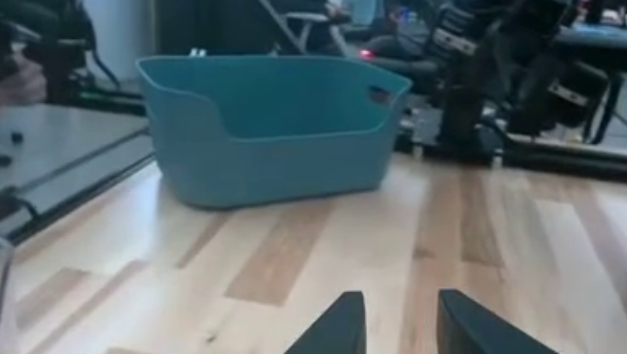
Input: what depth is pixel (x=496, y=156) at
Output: 70.8 cm
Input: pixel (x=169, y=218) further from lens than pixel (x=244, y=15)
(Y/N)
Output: N
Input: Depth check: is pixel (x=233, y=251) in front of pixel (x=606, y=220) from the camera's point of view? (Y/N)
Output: Y
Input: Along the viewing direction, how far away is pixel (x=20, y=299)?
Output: 38.3 cm
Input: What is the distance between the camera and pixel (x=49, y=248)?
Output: 45.1 cm
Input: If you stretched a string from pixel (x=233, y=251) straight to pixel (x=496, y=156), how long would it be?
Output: 41.2 cm
